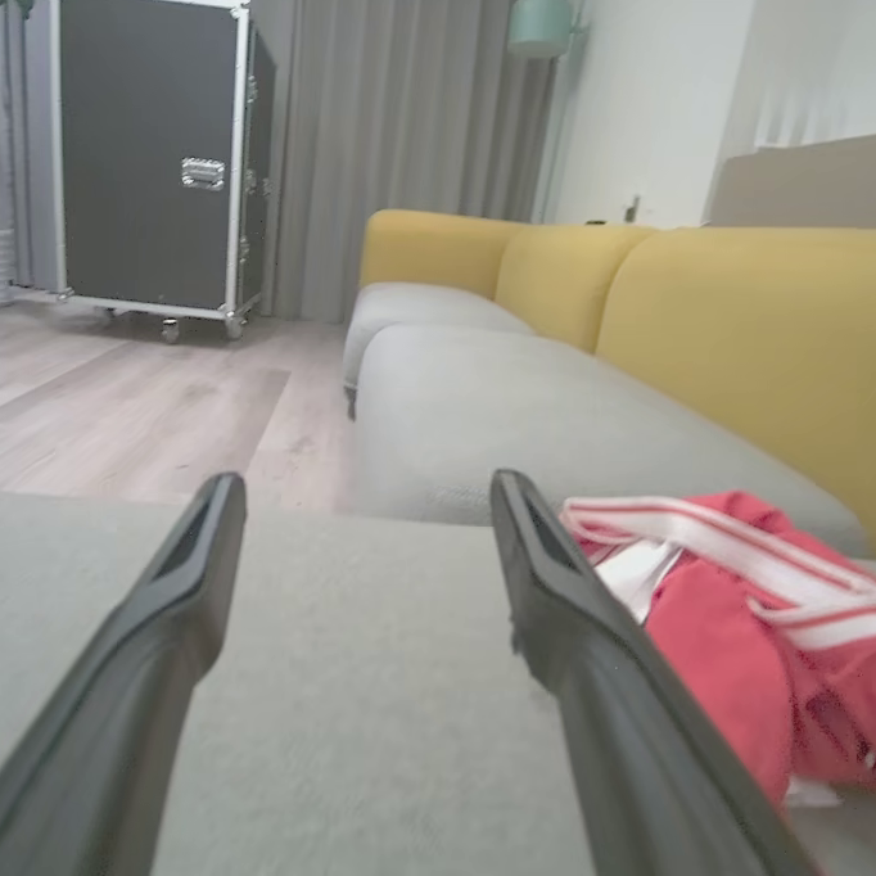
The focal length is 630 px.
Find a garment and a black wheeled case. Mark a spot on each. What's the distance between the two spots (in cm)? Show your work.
Garment: at (802, 671), depth: about 24.5 cm
Black wheeled case: at (158, 156), depth: about 239.0 cm
Difference in the image plane: about 152.6 cm
Depth difference = 239.0 - 24.5 = 214.5 cm
Distance = sqrt(difference in the image plane^2 + depth difference^2) = sqrt(152.6^2 + 214.5^2) = 263.2 cm
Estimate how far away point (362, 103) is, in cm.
336.3
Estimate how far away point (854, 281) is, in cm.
83.2
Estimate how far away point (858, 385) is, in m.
0.791
